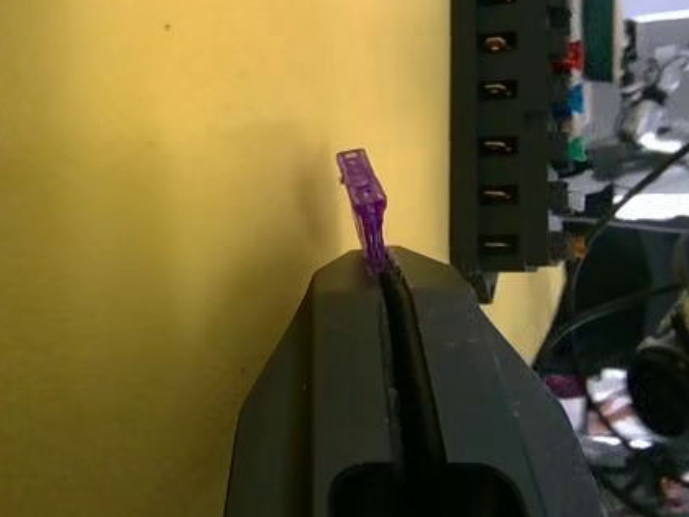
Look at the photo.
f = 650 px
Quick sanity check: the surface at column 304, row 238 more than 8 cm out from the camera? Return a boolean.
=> true
